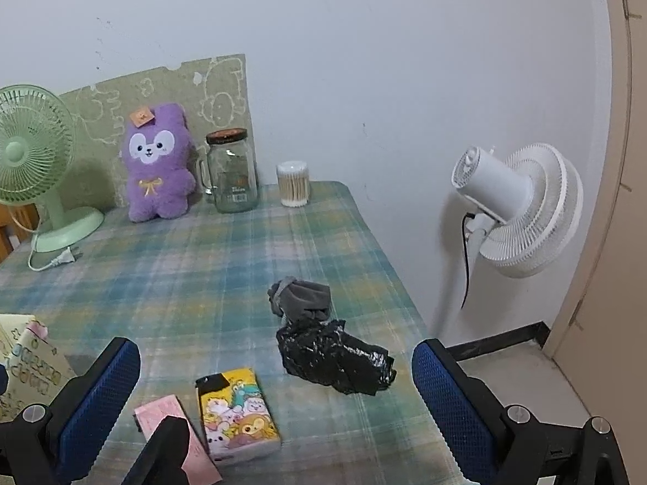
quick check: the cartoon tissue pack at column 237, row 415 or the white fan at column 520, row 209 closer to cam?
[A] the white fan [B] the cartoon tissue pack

B

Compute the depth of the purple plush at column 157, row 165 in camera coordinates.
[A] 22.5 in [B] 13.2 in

A

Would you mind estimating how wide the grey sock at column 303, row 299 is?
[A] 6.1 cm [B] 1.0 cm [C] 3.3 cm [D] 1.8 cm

A

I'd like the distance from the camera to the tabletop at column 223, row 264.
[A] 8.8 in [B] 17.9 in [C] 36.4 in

B

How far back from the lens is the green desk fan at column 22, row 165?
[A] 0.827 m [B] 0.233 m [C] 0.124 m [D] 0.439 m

D

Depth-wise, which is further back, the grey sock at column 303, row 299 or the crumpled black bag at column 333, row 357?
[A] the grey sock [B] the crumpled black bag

A

